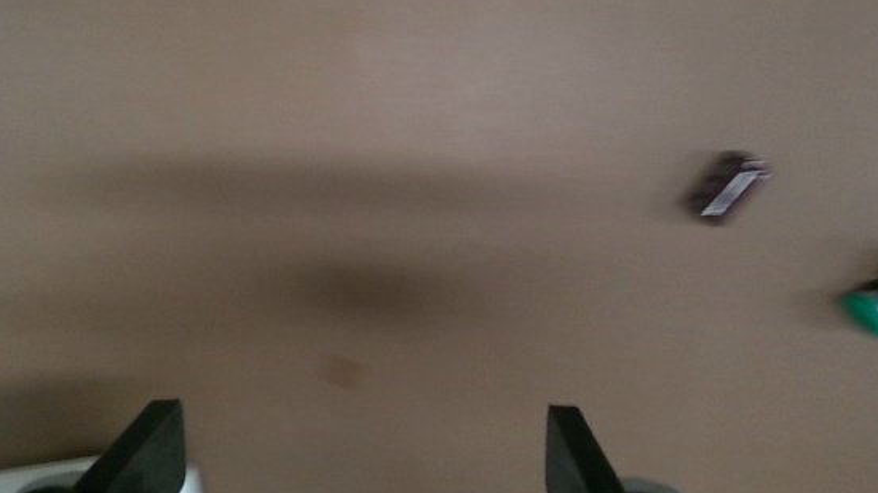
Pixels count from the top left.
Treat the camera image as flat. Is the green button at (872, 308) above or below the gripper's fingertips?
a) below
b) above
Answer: b
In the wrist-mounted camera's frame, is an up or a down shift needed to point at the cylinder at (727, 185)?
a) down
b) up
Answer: b
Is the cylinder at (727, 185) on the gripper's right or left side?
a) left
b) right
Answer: b
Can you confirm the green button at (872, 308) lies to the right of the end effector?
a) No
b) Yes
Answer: b
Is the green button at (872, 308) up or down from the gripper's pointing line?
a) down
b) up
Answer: a
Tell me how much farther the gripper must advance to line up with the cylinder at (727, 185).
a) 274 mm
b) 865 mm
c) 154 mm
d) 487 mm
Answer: a
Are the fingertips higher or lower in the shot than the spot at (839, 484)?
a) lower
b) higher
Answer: b
